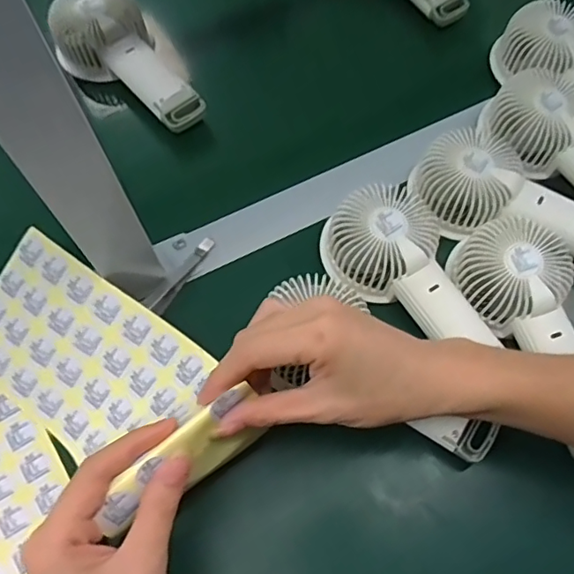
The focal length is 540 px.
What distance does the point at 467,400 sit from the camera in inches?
11.67

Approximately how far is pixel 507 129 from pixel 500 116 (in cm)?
1.2

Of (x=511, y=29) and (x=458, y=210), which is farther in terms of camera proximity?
(x=511, y=29)

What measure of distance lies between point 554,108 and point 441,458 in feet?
0.972

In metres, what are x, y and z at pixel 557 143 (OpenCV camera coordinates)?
(0.220, -0.114, 0.438)

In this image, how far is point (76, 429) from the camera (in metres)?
0.370

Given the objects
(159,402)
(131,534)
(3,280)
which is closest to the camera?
(131,534)

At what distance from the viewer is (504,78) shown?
0.502m

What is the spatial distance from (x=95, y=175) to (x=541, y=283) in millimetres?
294

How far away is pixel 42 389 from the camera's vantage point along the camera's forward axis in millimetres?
383

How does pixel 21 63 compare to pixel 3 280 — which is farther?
pixel 3 280

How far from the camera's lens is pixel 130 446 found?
0.933ft

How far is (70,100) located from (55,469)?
239 millimetres

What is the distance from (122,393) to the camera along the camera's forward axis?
36.6cm

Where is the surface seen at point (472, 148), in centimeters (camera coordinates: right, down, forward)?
(14.6, -10.6, 42.8)

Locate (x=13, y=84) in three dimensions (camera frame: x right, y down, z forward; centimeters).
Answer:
(-11.6, -8.5, 25.0)

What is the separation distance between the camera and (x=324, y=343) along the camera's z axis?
27.4cm

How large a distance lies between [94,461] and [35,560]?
5.2 cm

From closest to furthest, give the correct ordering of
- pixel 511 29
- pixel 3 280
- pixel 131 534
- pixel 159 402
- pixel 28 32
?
1. pixel 28 32
2. pixel 131 534
3. pixel 159 402
4. pixel 3 280
5. pixel 511 29

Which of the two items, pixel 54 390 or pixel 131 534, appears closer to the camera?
pixel 131 534

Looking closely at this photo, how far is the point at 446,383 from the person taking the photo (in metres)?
0.295

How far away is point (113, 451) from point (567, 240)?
0.347m

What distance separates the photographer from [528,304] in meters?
0.368
